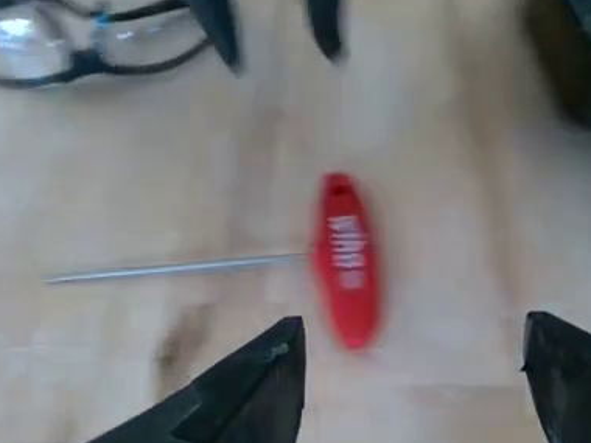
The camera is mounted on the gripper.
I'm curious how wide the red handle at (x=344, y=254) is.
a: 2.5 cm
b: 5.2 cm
a: 2.5 cm
